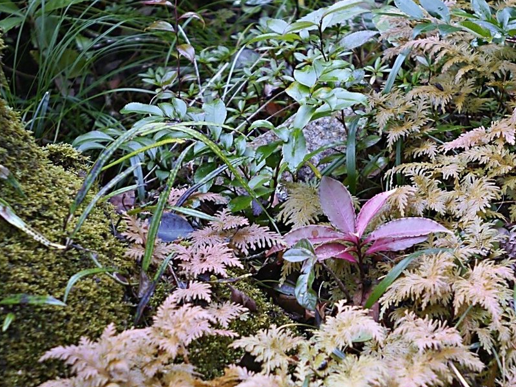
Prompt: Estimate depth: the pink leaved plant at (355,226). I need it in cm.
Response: approx. 61.3 centimeters

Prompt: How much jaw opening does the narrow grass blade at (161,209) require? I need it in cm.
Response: approx. 0.7 centimeters

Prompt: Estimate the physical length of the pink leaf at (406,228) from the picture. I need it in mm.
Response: approx. 69 millimeters

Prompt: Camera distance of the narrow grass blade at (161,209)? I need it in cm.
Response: approx. 57.1 centimeters

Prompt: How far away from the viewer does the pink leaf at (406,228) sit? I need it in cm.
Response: approx. 60.6 centimeters

